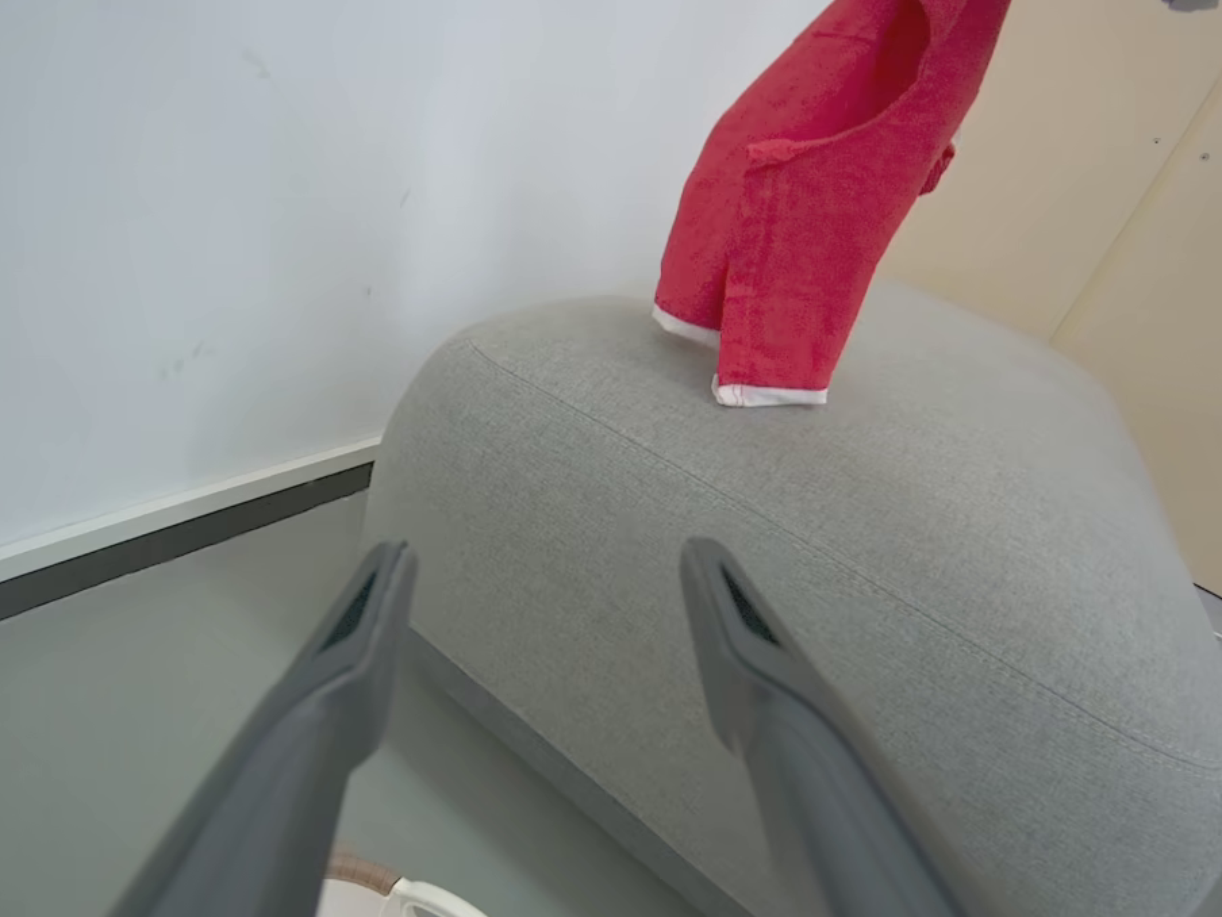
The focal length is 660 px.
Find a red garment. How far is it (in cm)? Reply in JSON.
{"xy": [800, 195], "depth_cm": 37.9}
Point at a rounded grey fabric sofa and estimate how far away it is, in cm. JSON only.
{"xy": [880, 559], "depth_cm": 34.7}
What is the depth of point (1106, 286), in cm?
121.2
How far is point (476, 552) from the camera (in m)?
0.451
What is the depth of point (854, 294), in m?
0.395
